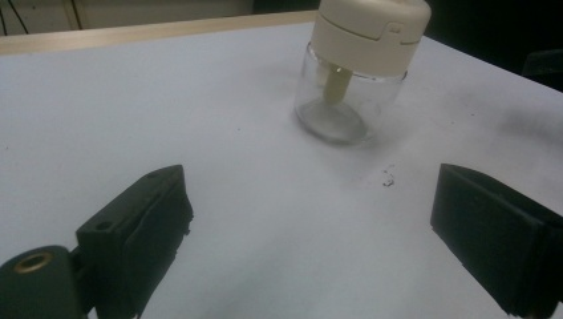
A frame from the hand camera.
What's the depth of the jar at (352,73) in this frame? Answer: Around 0.209 m.
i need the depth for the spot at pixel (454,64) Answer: Around 0.471 m.
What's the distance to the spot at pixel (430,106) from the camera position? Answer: Around 0.344 m.
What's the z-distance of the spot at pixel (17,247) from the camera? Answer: Around 0.147 m.
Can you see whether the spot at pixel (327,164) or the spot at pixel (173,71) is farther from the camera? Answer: The spot at pixel (173,71).
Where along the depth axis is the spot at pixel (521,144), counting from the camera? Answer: Around 0.319 m.
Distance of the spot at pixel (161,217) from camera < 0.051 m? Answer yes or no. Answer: No.
